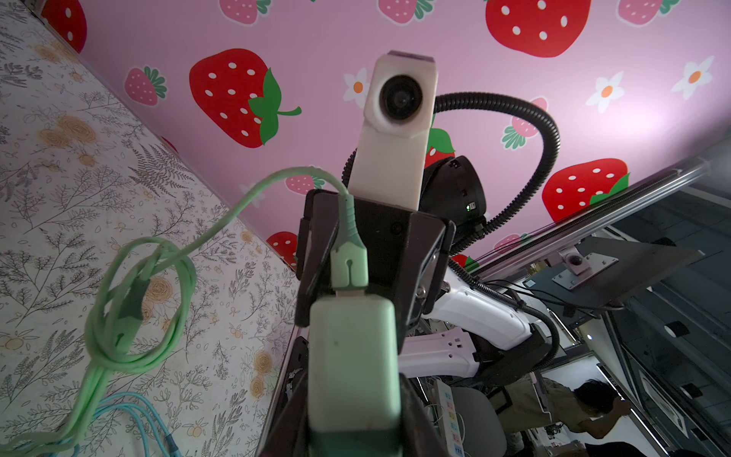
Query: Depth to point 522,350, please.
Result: Close to 36.3 cm.
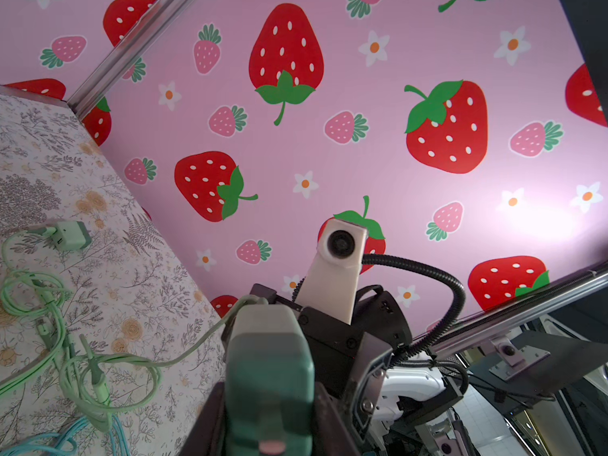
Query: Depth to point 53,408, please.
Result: Close to 27.7 cm.
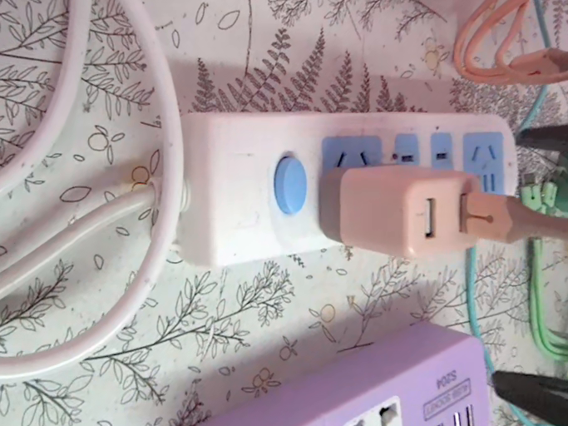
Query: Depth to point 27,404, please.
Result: Close to 19.0 cm.
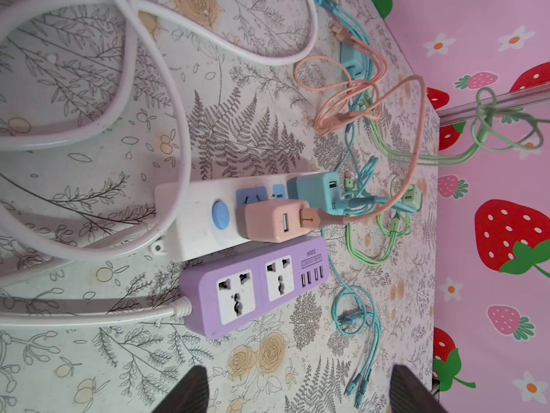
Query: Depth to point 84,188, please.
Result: Close to 18.4 cm.
